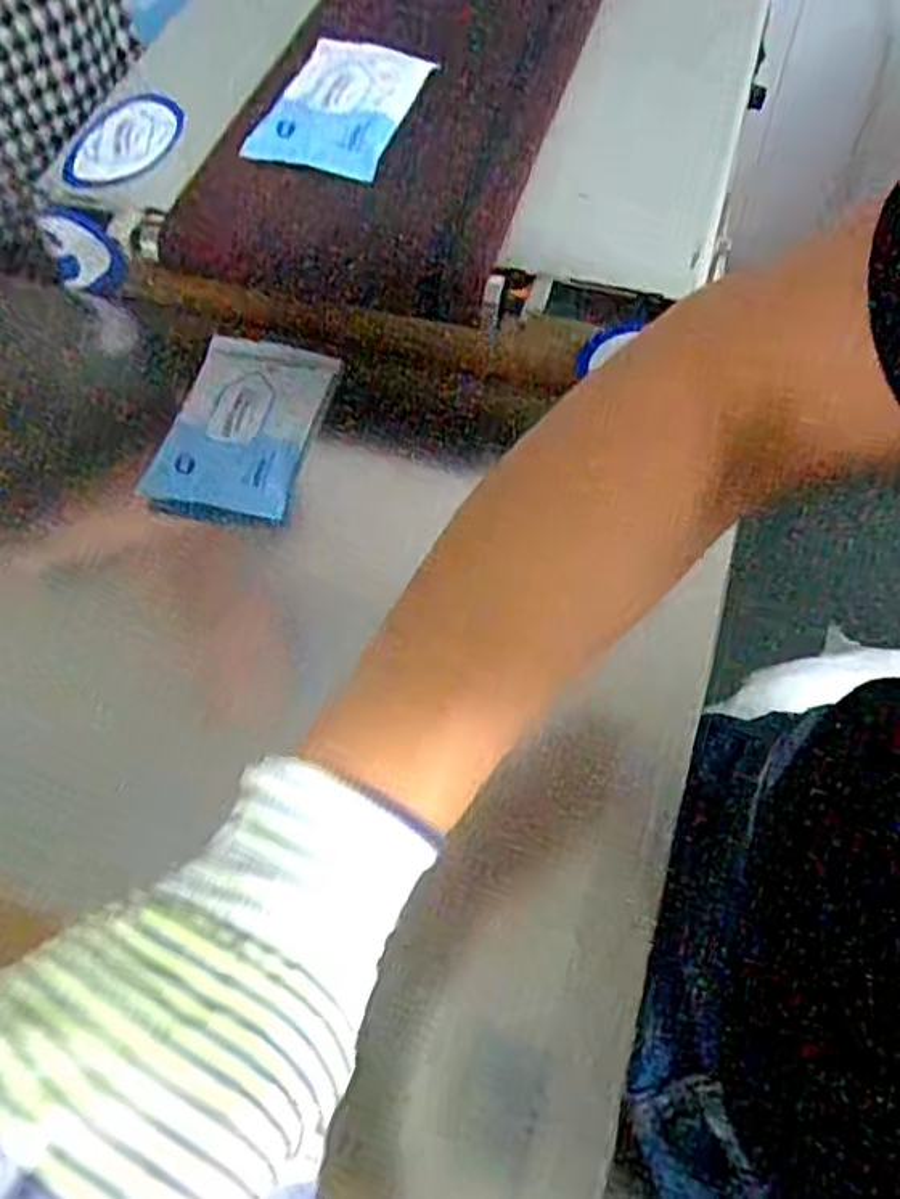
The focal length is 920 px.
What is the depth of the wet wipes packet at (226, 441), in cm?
57.5
